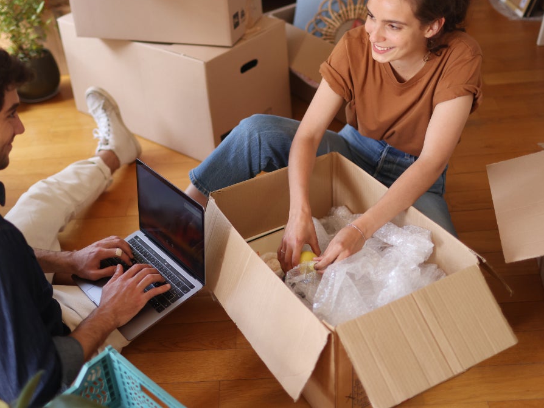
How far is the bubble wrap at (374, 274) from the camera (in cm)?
131.3
